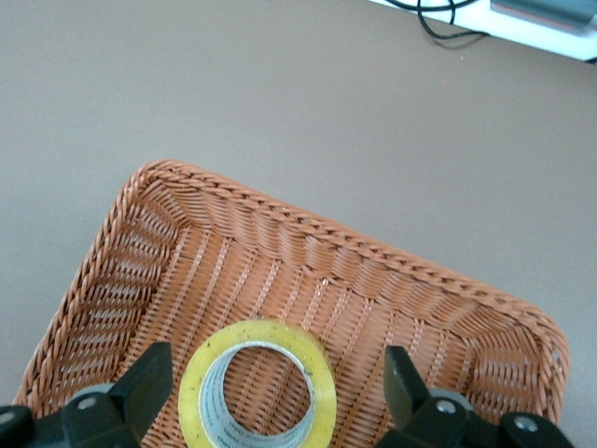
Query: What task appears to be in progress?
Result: The gripper appears to be picking up a roll of tape from a basket or placing it there.
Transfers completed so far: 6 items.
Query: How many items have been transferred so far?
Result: A total of 6 items have been transferred so far.
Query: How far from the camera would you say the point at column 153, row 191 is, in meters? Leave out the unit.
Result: 0.296
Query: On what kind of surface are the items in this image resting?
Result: A plain grey surface
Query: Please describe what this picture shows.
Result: The picture shows a brown woven basket containing a yellow roll of tape, with two dark gripper fingers at the lower edge and a black cable near the top right corner.
